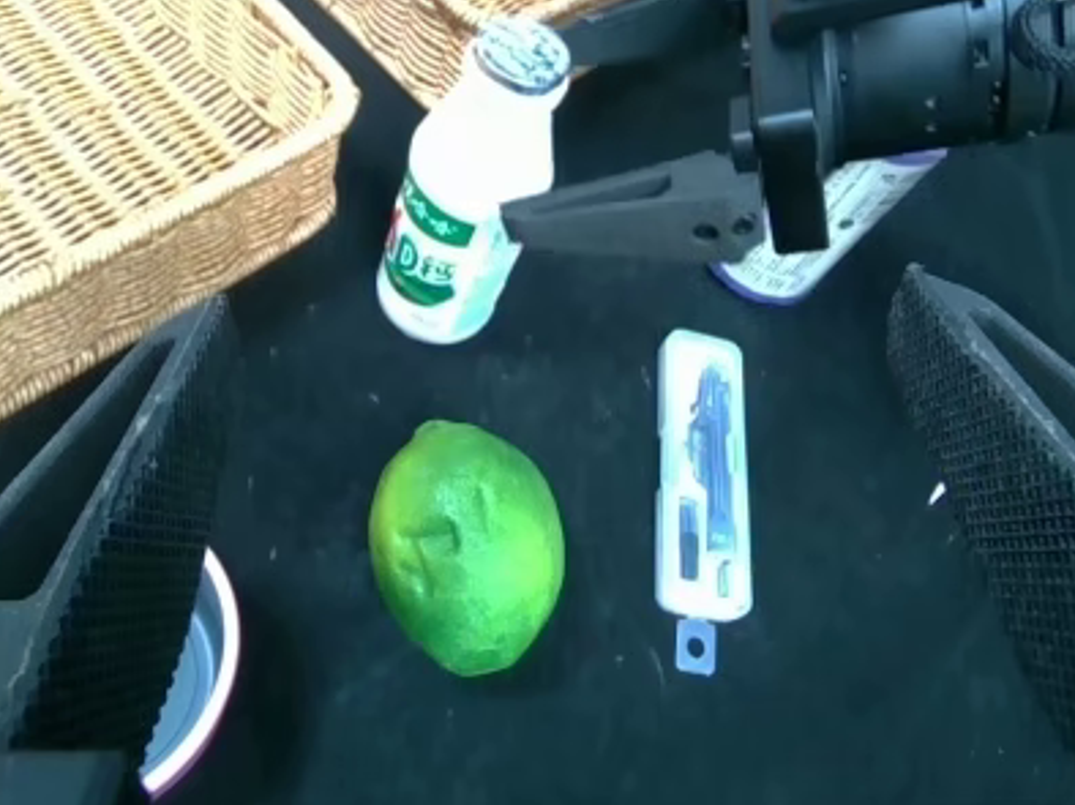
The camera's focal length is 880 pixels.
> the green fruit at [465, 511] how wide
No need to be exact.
7 cm
